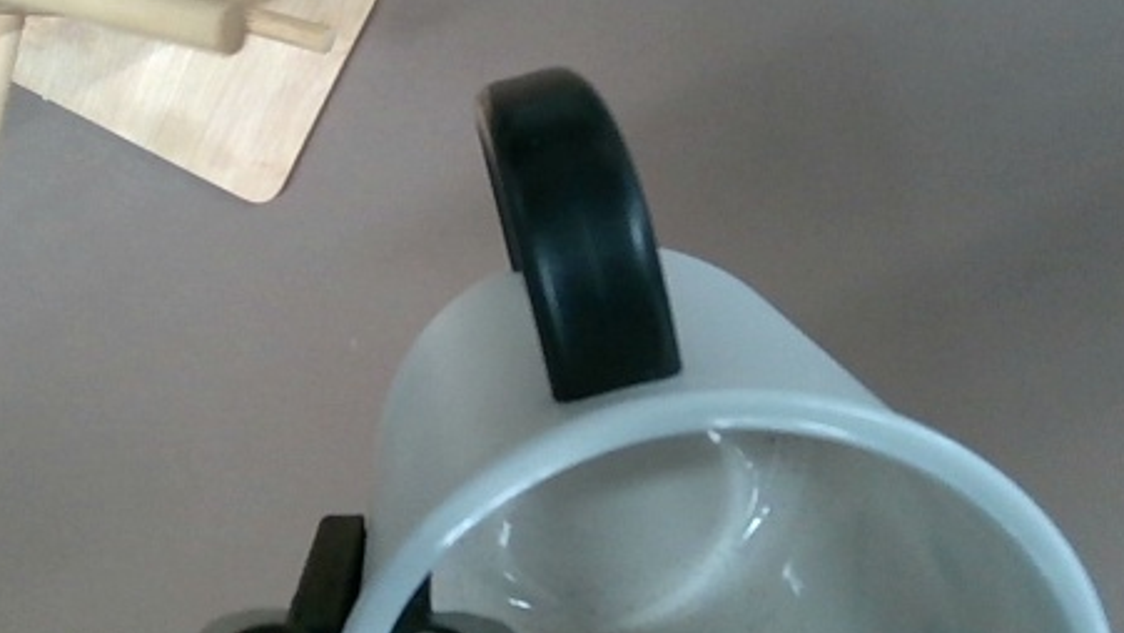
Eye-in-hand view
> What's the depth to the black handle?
10.9 centimetres
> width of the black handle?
1.7 centimetres
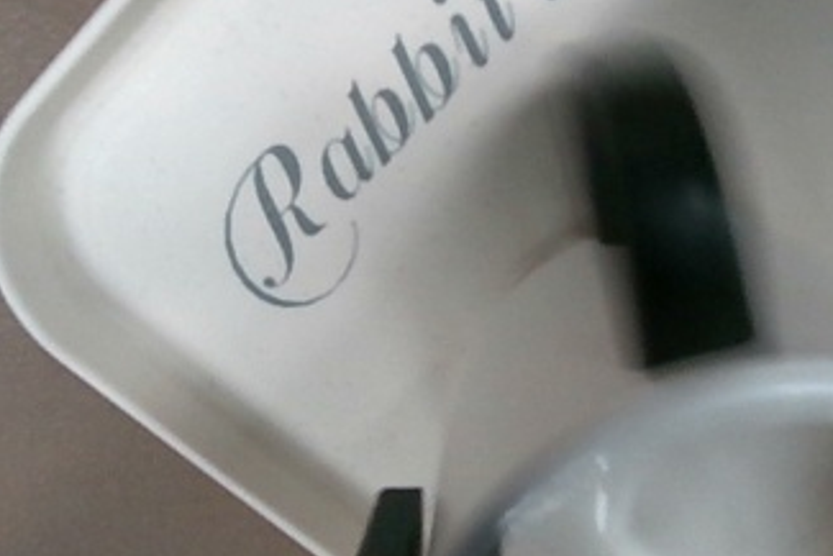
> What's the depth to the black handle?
11.8 centimetres
